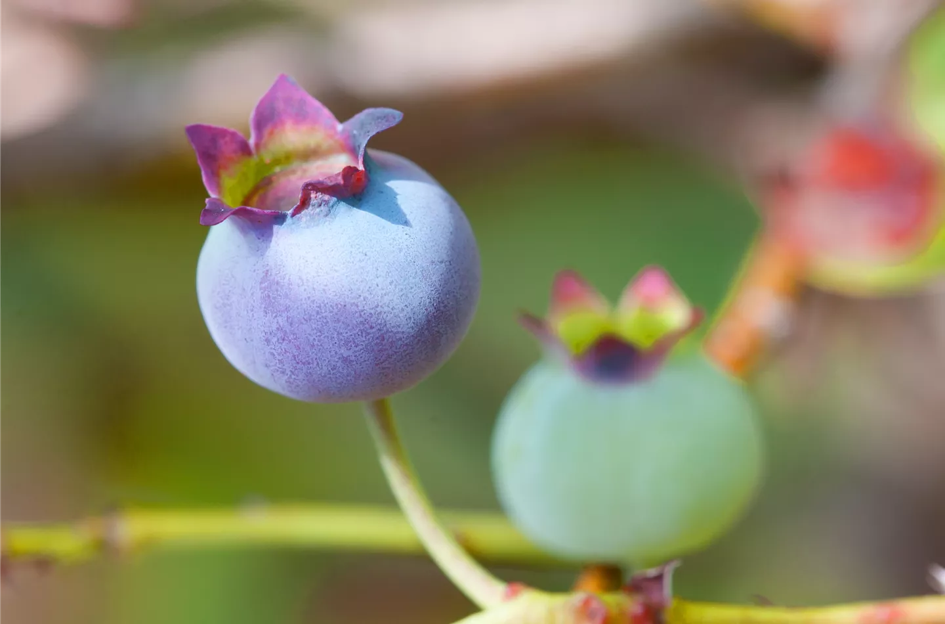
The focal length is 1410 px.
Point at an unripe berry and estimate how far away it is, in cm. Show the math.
Pixel: (623, 433)
Opposite edges: (577, 277), (642, 563)
Span in pixels = sqrt((642 - 577)**2 + (563 - 277)**2) = 293 px
Real span ~ 1.5 cm
Distance = focal length * real span / span in pixels = 1410 * 1.5 / 293 = 7.2 cm
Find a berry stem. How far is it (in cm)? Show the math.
Pixel: (425, 514)
Opposite edges: (365, 402), (485, 607)
Span in pixels = sqrt((485 - 365)**2 + (607 - 402)**2) = 238 px
Real span ~ 1.1 cm
Distance = focal length * real span / span in pixels = 1410 * 1.1 / 238 = 6.5 cm
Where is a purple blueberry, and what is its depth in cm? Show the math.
Pixel: (329, 254)
Opposite edges: (252, 113), (411, 385)
Span in pixels = sqrt((411 - 252)**2 + (385 - 113)**2) = 315 px
Real span ~ 1.3 cm
Distance = focal length * real span / span in pixels = 1410 * 1.3 / 315 = 5.8 cm
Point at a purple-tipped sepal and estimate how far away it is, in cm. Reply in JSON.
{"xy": [285, 156], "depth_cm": 5.9}
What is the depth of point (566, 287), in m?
0.077
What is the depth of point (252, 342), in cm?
5.7
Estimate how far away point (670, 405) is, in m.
0.071
